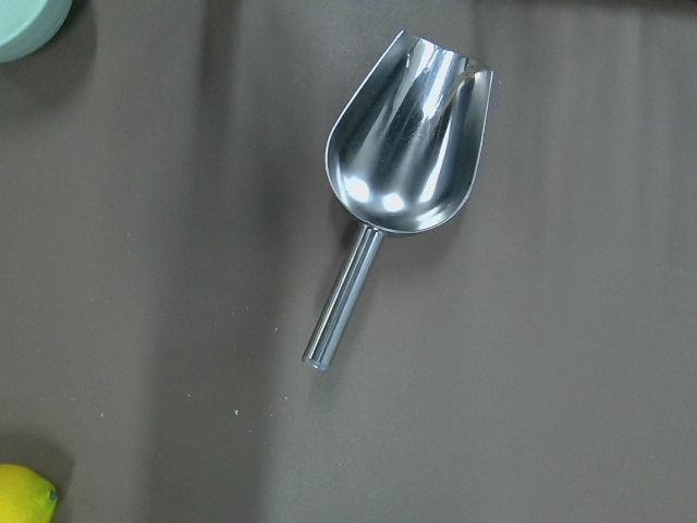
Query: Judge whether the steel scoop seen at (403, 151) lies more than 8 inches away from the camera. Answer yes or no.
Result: yes
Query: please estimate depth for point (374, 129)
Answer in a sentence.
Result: I'd say 13 inches.
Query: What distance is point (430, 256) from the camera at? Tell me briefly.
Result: 14 inches from the camera.
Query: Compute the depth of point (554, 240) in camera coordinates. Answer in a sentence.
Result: That's 14 inches.
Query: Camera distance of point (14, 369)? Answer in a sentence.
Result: It's about 14 inches away.
